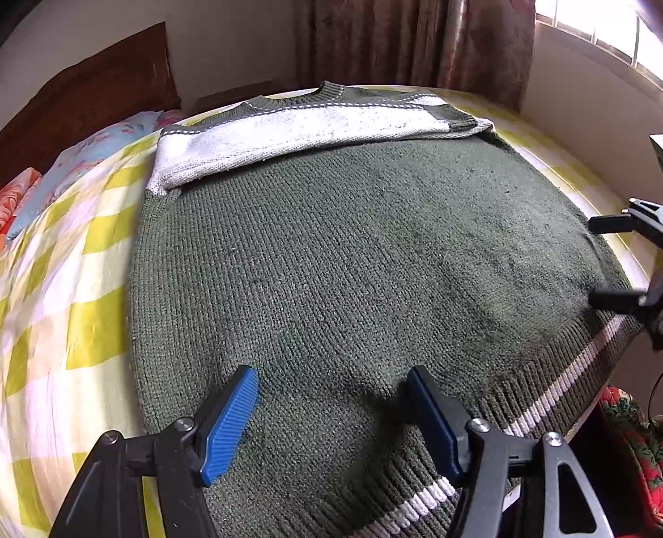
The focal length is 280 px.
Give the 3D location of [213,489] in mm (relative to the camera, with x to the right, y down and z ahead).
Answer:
(-50, 91, 80)

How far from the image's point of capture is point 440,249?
0.540 feet

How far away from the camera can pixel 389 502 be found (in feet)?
0.26

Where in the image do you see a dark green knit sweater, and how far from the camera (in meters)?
(337, 262), 0.157 meters

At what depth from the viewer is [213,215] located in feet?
0.61

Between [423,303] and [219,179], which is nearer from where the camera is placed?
[423,303]

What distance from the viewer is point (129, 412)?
0.10 meters

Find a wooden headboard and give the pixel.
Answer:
(81, 101)

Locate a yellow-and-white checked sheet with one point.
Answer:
(59, 296)

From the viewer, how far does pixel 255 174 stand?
21.9 cm

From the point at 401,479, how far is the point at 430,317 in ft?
0.27

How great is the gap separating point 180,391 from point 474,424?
12.2 centimetres

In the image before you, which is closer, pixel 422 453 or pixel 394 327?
pixel 422 453

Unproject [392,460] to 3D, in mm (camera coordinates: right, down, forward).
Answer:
(25, 77, 91)

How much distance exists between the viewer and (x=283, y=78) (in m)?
1.45

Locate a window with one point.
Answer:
(614, 25)

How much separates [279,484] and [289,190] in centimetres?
18.7

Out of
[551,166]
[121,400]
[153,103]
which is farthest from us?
[153,103]

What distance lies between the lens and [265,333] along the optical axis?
5.06 inches

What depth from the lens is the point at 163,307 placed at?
13.4 cm

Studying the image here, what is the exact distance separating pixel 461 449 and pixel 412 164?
0.747ft
